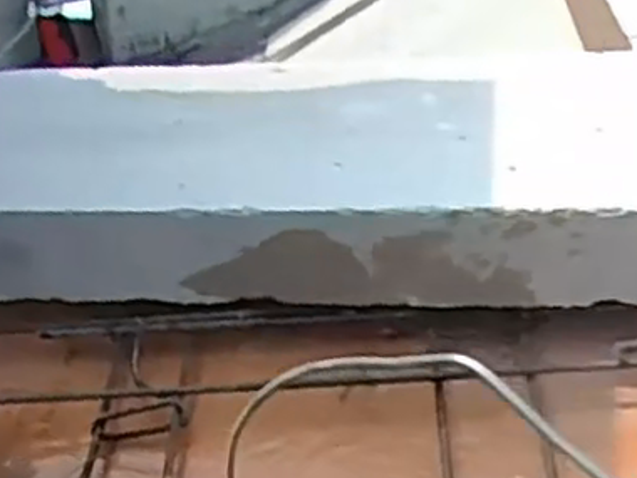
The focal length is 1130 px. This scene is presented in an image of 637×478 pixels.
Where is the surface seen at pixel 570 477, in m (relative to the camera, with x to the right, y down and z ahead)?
(0.136, 0.128, 0.604)

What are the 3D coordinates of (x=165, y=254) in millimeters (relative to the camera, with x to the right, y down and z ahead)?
(-99, 10, 725)

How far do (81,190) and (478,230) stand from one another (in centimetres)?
26.7

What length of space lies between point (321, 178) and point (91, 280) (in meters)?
0.174

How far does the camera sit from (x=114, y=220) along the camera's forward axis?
72.4 centimetres

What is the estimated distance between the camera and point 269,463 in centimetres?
64.4

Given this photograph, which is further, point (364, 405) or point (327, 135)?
point (327, 135)

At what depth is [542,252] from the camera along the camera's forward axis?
0.678 metres

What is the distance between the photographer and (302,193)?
69.4 centimetres

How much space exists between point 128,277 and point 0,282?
9.6 cm

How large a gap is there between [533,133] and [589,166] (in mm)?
57

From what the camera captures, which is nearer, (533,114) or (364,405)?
(364,405)

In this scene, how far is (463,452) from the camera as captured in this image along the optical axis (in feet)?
2.086

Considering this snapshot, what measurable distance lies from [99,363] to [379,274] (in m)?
0.195

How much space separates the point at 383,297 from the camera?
716mm

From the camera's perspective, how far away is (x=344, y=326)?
0.737m

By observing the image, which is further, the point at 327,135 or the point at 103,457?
the point at 327,135

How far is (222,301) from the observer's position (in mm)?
747

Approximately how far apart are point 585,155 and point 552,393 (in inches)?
5.92

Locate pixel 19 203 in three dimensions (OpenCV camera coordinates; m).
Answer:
(-0.201, -0.024, 0.754)

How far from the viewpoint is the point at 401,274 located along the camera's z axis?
27.74 inches
